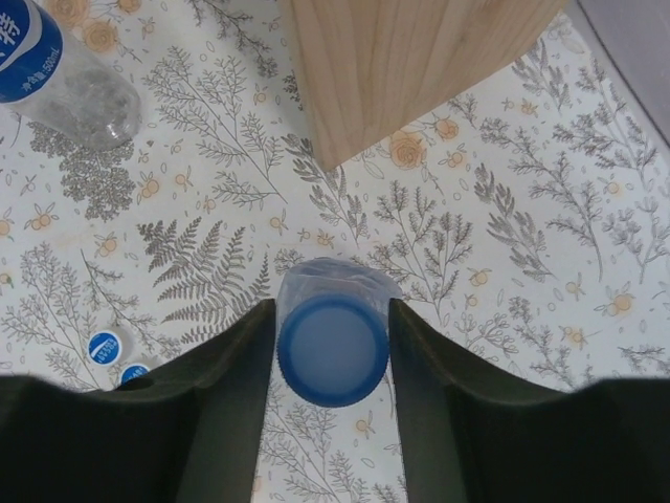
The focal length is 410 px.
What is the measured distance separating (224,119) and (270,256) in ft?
0.400

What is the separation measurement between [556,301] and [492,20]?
0.707ft

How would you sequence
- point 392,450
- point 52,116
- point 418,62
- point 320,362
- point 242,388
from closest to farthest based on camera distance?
1. point 242,388
2. point 320,362
3. point 418,62
4. point 52,116
5. point 392,450

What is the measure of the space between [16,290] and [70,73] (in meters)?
0.192

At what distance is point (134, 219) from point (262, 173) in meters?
0.113

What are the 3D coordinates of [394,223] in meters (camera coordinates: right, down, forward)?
(0.048, -0.026, 0.337)

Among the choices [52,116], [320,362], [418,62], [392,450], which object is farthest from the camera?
[392,450]

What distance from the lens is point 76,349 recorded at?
335 mm

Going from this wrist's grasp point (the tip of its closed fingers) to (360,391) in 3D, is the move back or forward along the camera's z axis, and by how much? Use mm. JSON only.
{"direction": "back", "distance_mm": 19}

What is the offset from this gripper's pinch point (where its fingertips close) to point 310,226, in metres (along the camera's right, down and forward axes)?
(-0.019, -0.043, 0.189)

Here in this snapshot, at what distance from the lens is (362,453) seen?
0.325 metres

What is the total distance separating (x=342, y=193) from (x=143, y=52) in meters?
0.212

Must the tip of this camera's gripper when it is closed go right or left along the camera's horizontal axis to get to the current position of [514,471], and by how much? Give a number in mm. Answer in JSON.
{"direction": "right", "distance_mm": 24}

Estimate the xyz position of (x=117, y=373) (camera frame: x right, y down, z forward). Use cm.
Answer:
(-17.8, 9.6, 33.3)

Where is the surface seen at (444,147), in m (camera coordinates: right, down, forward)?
(0.090, -0.090, 0.341)

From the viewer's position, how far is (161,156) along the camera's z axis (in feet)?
1.131

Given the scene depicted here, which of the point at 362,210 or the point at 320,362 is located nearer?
the point at 320,362

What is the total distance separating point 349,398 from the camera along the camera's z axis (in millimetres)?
130

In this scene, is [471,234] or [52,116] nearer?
[52,116]

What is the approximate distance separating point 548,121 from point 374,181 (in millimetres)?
154

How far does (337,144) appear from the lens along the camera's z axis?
288 millimetres

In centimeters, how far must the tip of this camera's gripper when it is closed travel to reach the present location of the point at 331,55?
10.9

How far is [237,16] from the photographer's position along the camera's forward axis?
0.352 m

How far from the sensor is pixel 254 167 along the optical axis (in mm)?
343

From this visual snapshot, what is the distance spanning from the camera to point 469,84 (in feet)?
1.094

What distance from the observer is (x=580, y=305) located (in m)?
0.330

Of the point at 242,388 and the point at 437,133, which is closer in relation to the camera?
the point at 242,388
